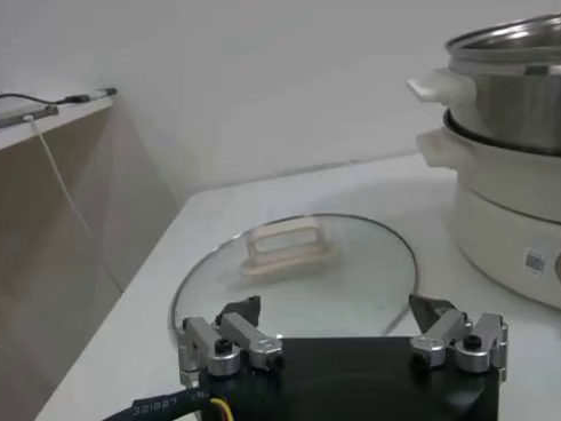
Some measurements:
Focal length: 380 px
lens-to-pixel x=438, y=29 distance - 608 millimeters
camera range to pixel x=289, y=204 - 623 millimeters
range to pixel x=449, y=29 - 606 millimeters
